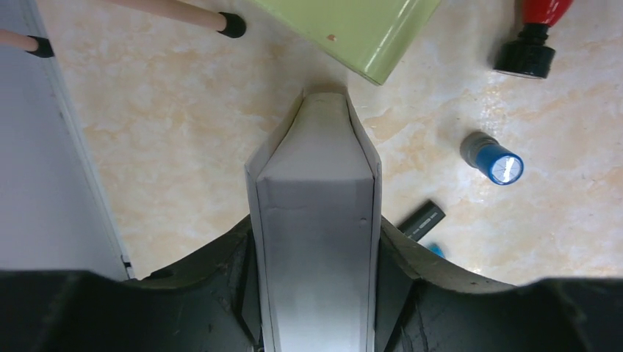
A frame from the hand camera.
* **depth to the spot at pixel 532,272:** 14.0 inches.
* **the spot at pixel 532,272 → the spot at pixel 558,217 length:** 2.8 inches.
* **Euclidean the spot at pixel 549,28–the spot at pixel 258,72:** 10.2 inches.
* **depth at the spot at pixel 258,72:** 12.0 inches.
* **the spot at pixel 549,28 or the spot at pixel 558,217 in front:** The spot at pixel 549,28.
